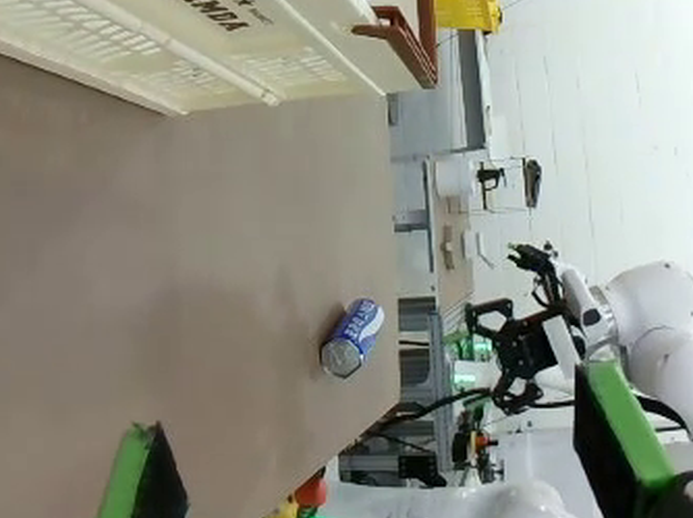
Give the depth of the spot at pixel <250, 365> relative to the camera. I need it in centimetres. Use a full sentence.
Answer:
The spot at pixel <250, 365> sits 68.7 centimetres from the camera.
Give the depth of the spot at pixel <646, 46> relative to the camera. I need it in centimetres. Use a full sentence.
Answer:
The spot at pixel <646, 46> sits 442.0 centimetres from the camera.
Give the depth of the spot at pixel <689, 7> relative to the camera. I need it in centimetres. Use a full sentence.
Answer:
The spot at pixel <689, 7> sits 429.1 centimetres from the camera.
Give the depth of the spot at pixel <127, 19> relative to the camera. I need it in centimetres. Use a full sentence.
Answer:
The spot at pixel <127, 19> sits 33.1 centimetres from the camera.
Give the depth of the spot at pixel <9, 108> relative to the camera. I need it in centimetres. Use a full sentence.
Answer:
The spot at pixel <9, 108> sits 38.0 centimetres from the camera.
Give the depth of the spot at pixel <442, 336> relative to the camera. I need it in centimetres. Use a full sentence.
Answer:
The spot at pixel <442, 336> sits 278.9 centimetres from the camera.
